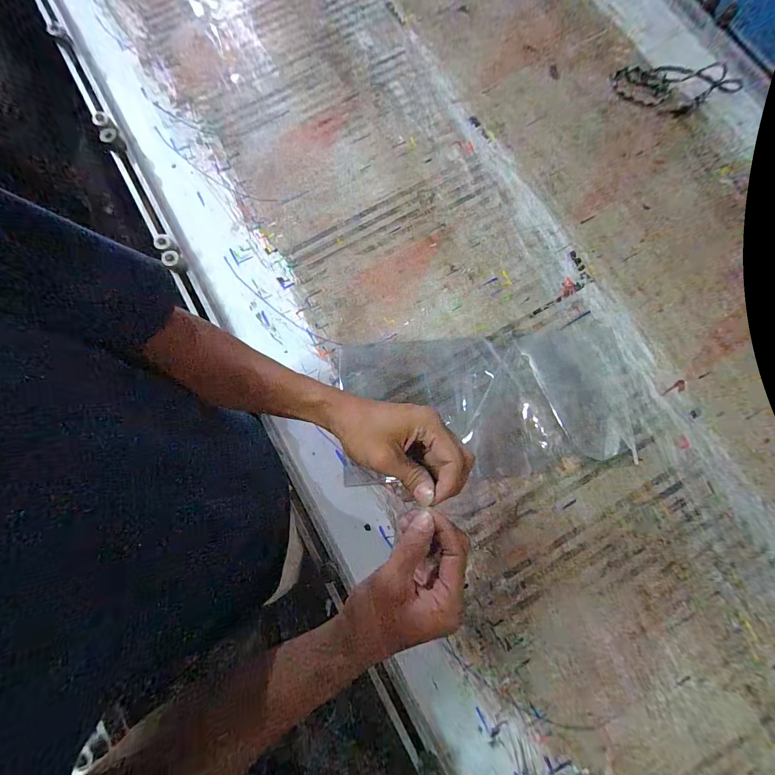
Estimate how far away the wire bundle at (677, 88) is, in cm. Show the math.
Endpoints: (612, 89), (743, 85)
True size ≈ 26.5 cm
Apparent size = √((743 - 612)² + (89 - 85)²) = 131 px
Focal length ≈ 350 px
Depth = focal length · true size / apparent size = 350 · 26.5 / 131 = 70.8 cm
